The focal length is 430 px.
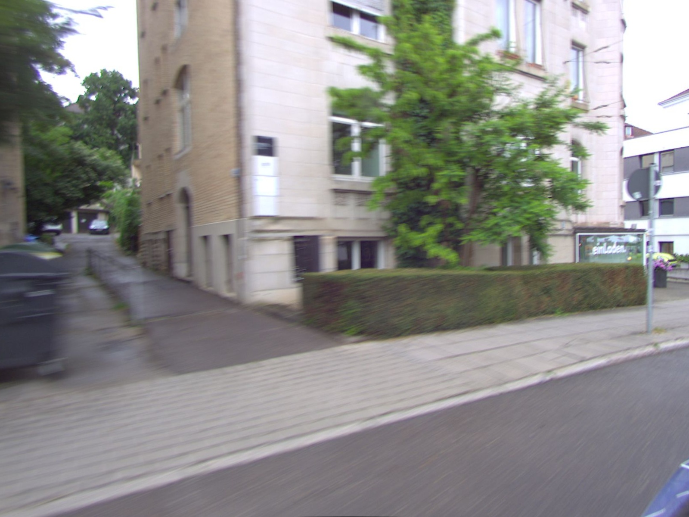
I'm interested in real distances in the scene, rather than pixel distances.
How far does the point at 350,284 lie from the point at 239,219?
4666 millimetres

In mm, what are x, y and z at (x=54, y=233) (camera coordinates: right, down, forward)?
(-26803, -2269, 40041)

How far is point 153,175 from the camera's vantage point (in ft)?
62.0

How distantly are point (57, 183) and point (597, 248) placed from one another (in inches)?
1197

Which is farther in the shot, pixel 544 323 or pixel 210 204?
pixel 210 204

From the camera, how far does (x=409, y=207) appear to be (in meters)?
11.6

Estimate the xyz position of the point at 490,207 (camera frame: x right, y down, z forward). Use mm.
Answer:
(3788, -1285, 10991)

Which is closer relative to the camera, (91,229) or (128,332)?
(128,332)

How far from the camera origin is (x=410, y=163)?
934 cm

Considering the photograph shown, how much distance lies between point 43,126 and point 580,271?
10.7m

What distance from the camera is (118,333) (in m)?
7.56

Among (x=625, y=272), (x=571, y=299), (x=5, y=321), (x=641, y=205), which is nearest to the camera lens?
(x=5, y=321)

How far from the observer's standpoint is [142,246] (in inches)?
843

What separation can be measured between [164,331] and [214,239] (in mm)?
4366

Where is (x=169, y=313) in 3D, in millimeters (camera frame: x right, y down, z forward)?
(-3770, 1128, 9265)

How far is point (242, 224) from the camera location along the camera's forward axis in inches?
395

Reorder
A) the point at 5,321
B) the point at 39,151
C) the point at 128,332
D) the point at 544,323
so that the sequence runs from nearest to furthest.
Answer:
the point at 5,321 → the point at 128,332 → the point at 544,323 → the point at 39,151

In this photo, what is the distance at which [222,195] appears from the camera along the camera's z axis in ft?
37.1

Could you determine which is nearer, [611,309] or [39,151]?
[611,309]

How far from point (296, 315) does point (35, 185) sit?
25.8 metres

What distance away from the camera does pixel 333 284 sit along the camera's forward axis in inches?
268

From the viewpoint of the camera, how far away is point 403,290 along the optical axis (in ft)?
22.8

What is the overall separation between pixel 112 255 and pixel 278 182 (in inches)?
911
